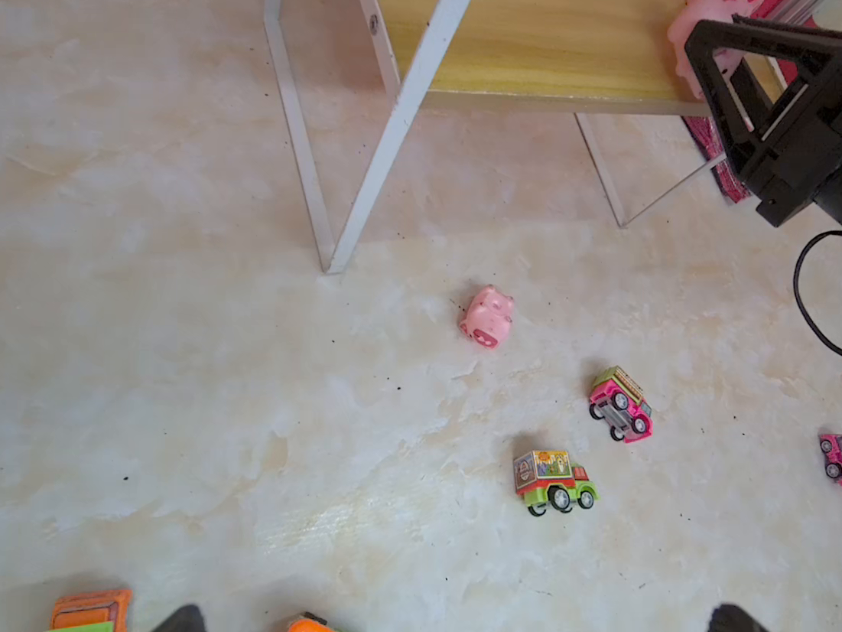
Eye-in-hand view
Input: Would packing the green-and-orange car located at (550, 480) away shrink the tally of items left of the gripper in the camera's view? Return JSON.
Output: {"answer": "no"}
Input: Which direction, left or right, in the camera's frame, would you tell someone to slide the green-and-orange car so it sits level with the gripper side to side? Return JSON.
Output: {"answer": "left"}
